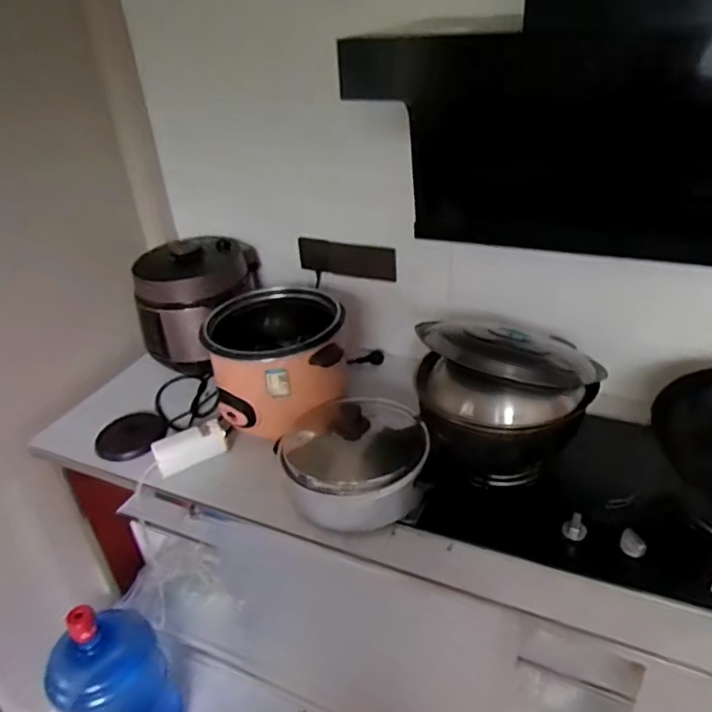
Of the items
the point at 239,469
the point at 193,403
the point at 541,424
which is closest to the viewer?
the point at 541,424

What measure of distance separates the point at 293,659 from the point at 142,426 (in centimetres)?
61.2

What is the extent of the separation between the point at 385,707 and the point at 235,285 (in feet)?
3.380

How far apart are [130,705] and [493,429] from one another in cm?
99.8

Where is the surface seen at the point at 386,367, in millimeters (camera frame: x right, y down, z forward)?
(73, 28, 1481)

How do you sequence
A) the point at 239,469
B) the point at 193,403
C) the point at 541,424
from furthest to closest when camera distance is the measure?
the point at 193,403 → the point at 239,469 → the point at 541,424

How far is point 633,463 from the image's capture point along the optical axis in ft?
3.499

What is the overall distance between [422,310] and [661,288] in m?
0.516

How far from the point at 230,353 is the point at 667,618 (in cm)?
82.3

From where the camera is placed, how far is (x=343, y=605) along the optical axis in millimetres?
1346

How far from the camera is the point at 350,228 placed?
133.9 centimetres

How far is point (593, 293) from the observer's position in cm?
136.7

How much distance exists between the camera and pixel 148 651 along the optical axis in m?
1.424

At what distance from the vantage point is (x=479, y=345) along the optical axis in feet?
3.470

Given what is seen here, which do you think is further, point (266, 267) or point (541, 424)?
point (266, 267)

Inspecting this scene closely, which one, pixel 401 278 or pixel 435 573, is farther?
pixel 401 278

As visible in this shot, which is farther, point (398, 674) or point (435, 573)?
point (398, 674)

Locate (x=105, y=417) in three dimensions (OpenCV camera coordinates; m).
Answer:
(-0.552, 0.135, 1.337)

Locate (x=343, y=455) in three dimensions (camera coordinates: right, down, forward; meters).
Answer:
(-0.024, 0.182, 1.110)

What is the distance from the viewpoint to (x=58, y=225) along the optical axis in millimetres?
405

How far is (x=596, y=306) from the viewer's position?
1365 mm

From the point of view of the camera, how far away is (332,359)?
1177 millimetres

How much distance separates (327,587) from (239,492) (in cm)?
28.5
